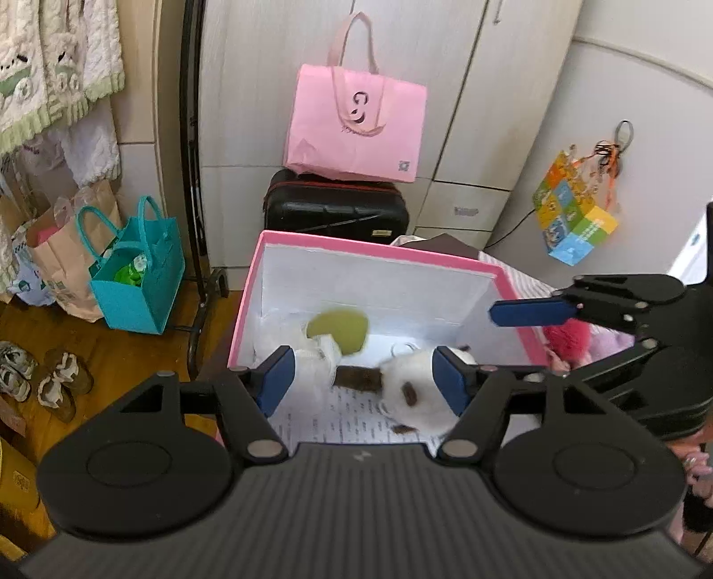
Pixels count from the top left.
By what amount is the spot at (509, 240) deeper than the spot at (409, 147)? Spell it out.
thirty-nine centimetres
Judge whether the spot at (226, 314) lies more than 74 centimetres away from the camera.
yes
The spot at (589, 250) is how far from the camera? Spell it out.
seventy-three centimetres
